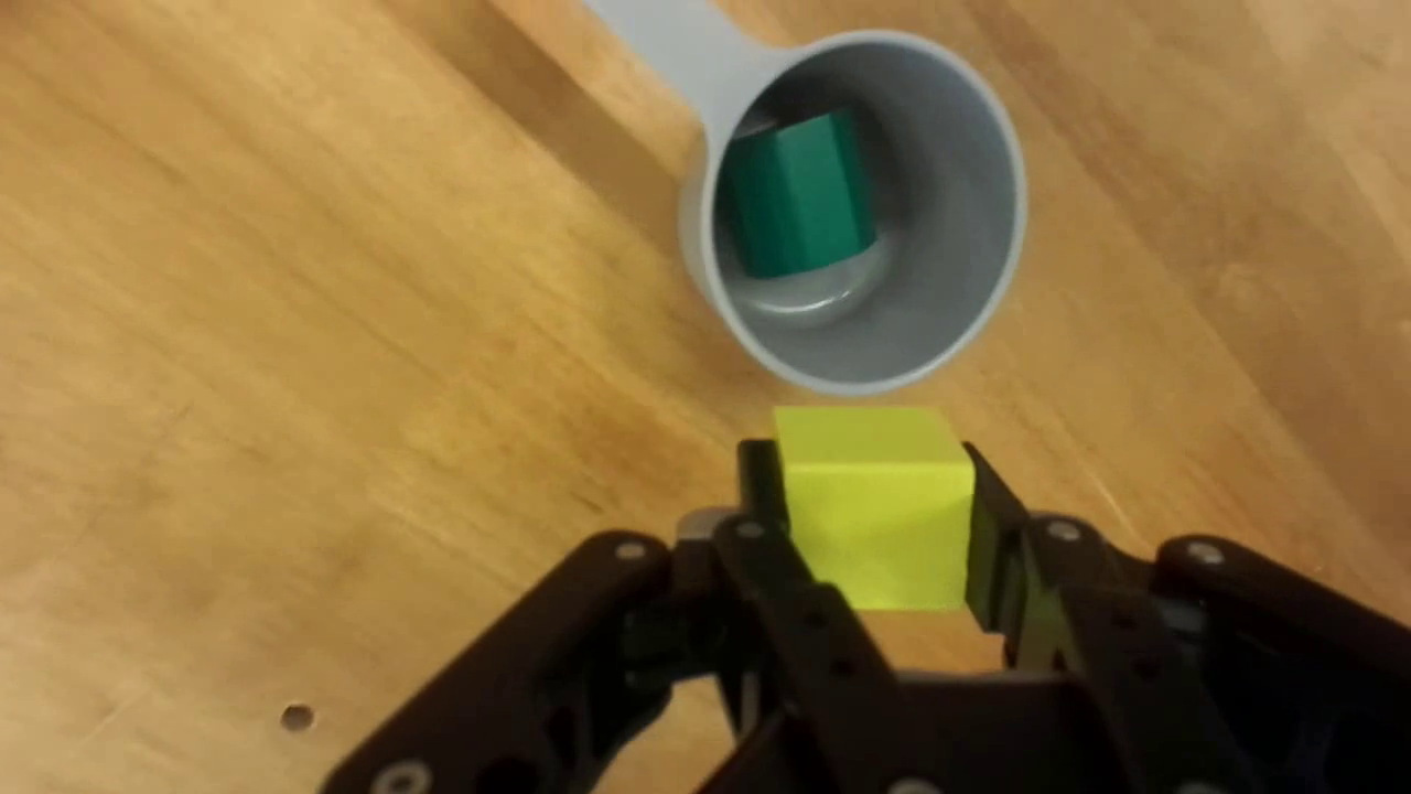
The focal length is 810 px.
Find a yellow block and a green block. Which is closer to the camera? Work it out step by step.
Yellow block: pixel (879, 539), depth ~ 14.7 cm
Green block: pixel (801, 196), depth ~ 21.3 cm
Depths: 14.7 < 21.3
Closer to the camera: yellow block
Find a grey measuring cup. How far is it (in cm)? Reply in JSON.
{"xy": [977, 254], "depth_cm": 22.4}
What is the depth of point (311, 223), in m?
0.22
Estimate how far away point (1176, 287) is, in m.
0.30
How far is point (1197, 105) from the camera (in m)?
0.28
